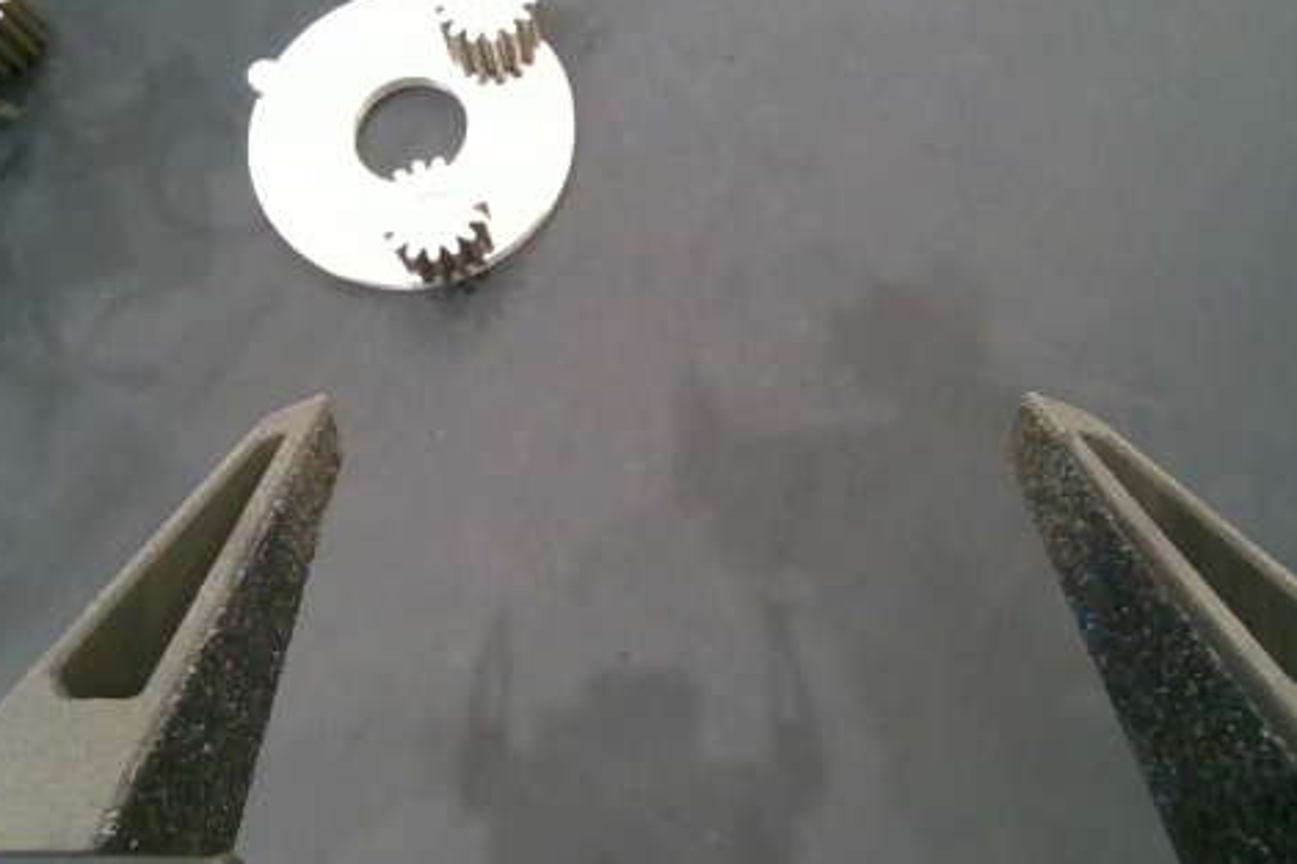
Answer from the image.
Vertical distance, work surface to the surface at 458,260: 0.6 inches
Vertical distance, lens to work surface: 13.3 inches
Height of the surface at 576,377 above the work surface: 0.0 inches
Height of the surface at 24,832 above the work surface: 10.7 inches
